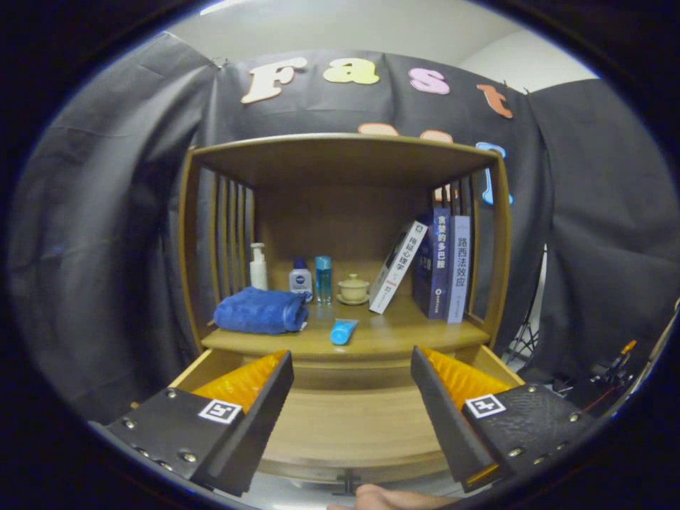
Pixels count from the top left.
the blue tube at (343, 331) z-depth = 13.9 inches
distance between point (449, 245) and the lidded cup at (353, 289) = 10.0 inches
the pulled-out wooden drawer at (347, 428) z distance from camera = 10.2 inches
sensor-to-point (358, 243) distance = 25.8 inches
the lidded cup at (353, 289) range from camera = 21.9 inches
